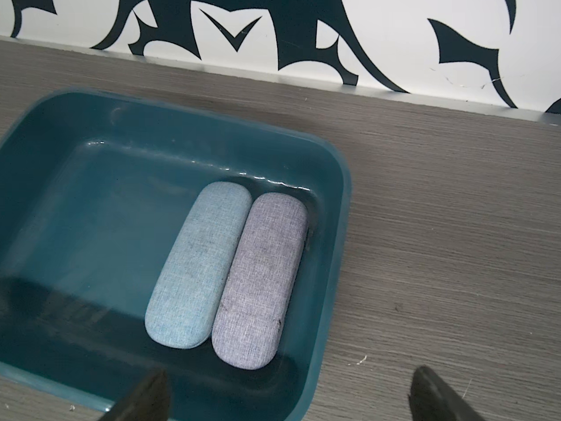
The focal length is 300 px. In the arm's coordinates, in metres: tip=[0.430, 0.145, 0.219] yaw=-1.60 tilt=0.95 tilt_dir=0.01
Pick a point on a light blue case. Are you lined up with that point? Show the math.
Light blue case: pixel (190, 284)
Where the gripper would land if it went straight down: (304, 380)
Offset right in the picture ≈ -0.102 m
Offset up in the picture ≈ 0.069 m
Picture right, in the arm's axes = (cos(yaw), sin(yaw)) = (cos(-1.60), sin(-1.60)) = (-0.029, -1.000)
Picture up, in the arm's axes = (-sin(yaw), cos(yaw)) = (1.000, -0.029)
Move = offset right × picture right + offset up × picture up = -0.102 × (-0.029, -1.000) + 0.069 × (1.000, -0.029) = (0.072, 0.100) m
Goal = tip + move = (0.430, 0.145) + (0.072, 0.100) = (0.502, 0.245) m
Distance to move = √(0.072² + 0.100²) = 0.123 m
Lined up (within 0.02 m)? 0.123 ≥ 0.02, so no
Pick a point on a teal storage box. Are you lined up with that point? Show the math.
Teal storage box: pixel (33, 273)
Where the gripper would land if it went straight down: (304, 380)
Offset right in the picture ≈ -0.282 m
Offset up in the picture ≈ 0.089 m
Picture right, in the arm's axes = (cos(yaw), sin(yaw)) = (cos(-1.60), sin(-1.60)) = (-0.029, -1.000)
Picture up, in the arm's axes = (-sin(yaw), cos(yaw)) = (1.000, -0.029)
Move = offset right × picture right + offset up × picture up = -0.282 × (-0.029, -1.000) + 0.089 × (1.000, -0.029) = (0.097, 0.279) m
Goal = tip + move = (0.430, 0.145) + (0.097, 0.279) = (0.527, 0.424) m
Distance to move = √(0.097² + 0.279²) = 0.295 m
Lined up (within 0.02 m)? 0.295 ≥ 0.02, so no
